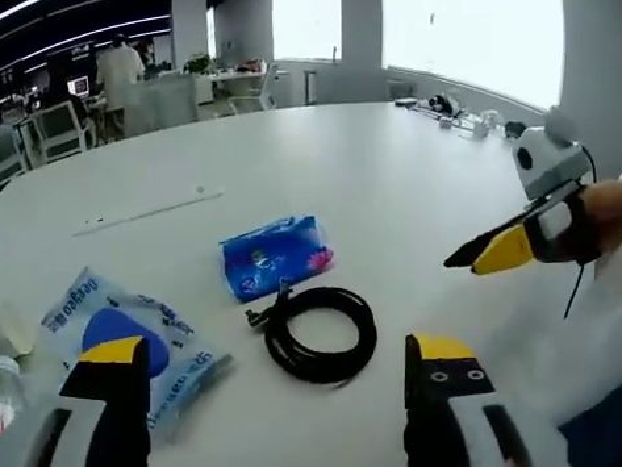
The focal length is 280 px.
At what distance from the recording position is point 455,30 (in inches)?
62.62

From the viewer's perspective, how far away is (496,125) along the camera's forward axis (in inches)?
45.69

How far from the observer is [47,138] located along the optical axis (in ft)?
4.985

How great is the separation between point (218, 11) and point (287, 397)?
7.147 meters

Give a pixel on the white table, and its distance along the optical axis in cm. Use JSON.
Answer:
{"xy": [374, 169], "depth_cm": 58.4}

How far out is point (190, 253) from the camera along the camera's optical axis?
341mm

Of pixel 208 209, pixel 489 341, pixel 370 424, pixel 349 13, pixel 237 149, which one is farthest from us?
pixel 349 13

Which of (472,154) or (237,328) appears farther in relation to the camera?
(472,154)

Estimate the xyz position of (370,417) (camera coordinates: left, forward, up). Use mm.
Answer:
(-54, 190, -152)

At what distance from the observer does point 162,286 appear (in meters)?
0.291

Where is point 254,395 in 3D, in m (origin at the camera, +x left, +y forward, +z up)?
(0.044, 0.203, -0.138)

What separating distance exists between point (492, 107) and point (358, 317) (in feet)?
7.189

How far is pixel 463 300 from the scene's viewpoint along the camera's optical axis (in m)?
0.293

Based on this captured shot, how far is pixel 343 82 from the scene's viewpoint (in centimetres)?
280.2

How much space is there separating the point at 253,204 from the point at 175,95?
50.89 inches

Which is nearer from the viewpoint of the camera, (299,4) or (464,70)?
(464,70)

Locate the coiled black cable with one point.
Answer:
[321, 334]

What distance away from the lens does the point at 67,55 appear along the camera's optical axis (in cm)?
168.3

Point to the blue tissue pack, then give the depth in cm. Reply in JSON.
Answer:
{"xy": [275, 257], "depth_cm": 33.3}

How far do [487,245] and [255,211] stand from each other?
1.088 feet
